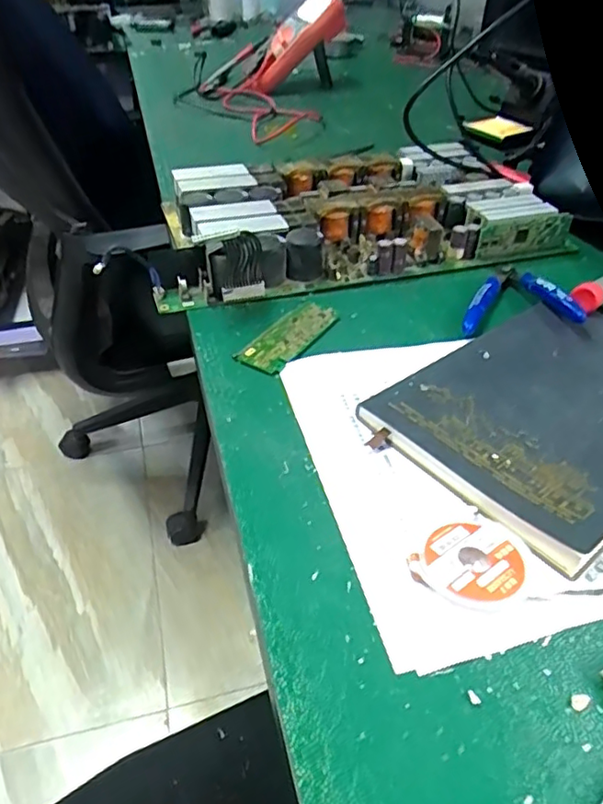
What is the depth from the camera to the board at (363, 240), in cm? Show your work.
Edges: (153, 286), (569, 229)
True size parallel to the image plane: about 37.6 cm
Apparent size = sqrt((569 - 153)^2 + (286 - 229)^2) = 420 px
Focal length: about 590 px
Distance from the camera = focal length * true size / apparent size = 590 * 37.6 / 420 = 52.8 cm
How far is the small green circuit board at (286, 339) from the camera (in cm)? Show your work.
Edges: (255, 369), (330, 308)
True size parallel to the image plane: about 6.8 cm
Apparent size = sqrt((330 - 255)^2 + (369 - 308)^2) = 97 px
Distance from the camera = focal length * true size / apparent size = 590 * 6.8 / 97 = 41.4 cm
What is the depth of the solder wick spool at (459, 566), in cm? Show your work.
Edges: (407, 566), (526, 566)
True size parallel to the image plane: about 5.4 cm
Apparent size = 526 - 407 = 119 px
Distance from the camera = focal length * true size / apparent size = 590 * 5.4 / 119 = 26.8 cm
